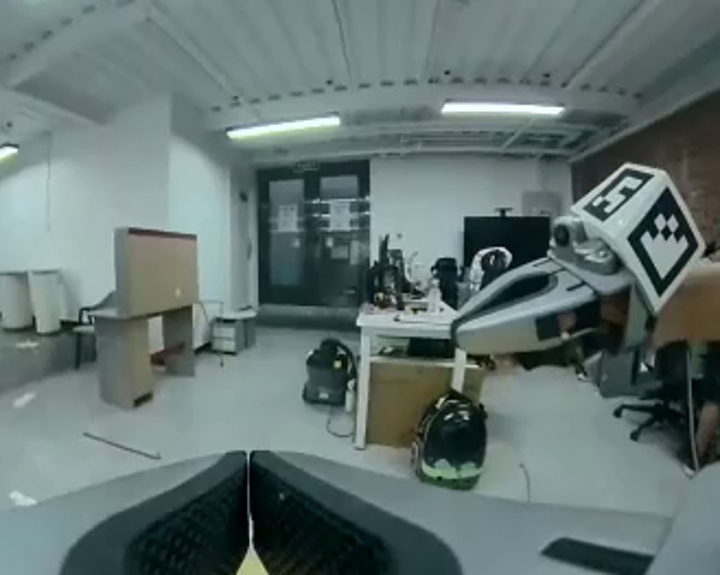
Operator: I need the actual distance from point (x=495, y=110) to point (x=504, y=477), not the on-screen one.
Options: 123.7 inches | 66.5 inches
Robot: 123.7 inches
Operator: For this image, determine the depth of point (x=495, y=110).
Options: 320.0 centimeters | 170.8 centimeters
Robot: 320.0 centimeters
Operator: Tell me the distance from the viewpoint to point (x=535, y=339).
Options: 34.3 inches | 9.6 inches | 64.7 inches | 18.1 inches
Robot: 9.6 inches
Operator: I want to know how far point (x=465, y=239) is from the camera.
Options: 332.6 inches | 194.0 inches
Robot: 194.0 inches
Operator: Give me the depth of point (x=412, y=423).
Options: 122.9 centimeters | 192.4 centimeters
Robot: 192.4 centimeters
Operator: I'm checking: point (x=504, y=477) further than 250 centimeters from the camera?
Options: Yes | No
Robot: No
